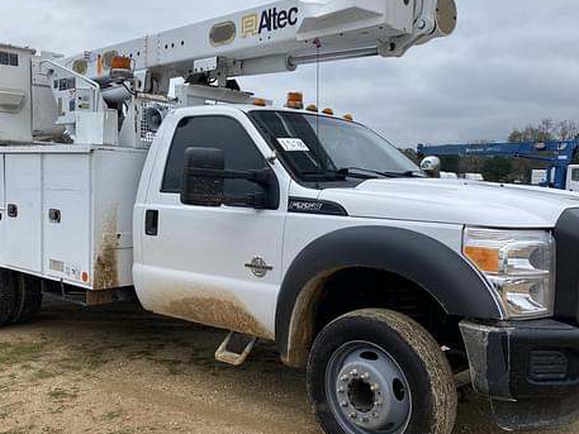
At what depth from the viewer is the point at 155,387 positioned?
4915 mm

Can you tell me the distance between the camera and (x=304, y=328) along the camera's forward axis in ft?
13.4

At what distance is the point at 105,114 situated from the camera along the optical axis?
552cm

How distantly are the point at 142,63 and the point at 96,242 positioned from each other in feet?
8.01

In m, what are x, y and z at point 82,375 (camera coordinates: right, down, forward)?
(-1.63, 1.25, 5.18)

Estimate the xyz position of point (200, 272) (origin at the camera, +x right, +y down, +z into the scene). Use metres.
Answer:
(-0.61, 0.38, 4.55)

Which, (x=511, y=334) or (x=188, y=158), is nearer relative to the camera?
(x=511, y=334)

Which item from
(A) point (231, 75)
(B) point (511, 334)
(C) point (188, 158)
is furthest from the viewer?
(A) point (231, 75)

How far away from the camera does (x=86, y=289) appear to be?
520 cm

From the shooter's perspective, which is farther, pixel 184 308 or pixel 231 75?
pixel 231 75

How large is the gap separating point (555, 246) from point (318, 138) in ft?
6.03

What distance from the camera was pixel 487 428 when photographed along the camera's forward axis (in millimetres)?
4366

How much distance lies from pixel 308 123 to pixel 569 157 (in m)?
26.6

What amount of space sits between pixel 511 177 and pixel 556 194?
74.3ft

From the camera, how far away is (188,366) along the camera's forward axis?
5463mm

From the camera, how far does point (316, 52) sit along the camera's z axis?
18.0ft

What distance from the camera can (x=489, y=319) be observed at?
323 cm

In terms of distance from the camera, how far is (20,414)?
169 inches

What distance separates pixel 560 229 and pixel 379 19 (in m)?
2.16

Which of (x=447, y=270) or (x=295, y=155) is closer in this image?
(x=447, y=270)

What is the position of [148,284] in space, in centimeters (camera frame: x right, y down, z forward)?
(-105, 50, 493)

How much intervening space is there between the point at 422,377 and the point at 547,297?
2.41 feet

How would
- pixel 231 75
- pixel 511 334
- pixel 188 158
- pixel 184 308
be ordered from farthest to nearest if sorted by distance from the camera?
pixel 231 75, pixel 184 308, pixel 188 158, pixel 511 334
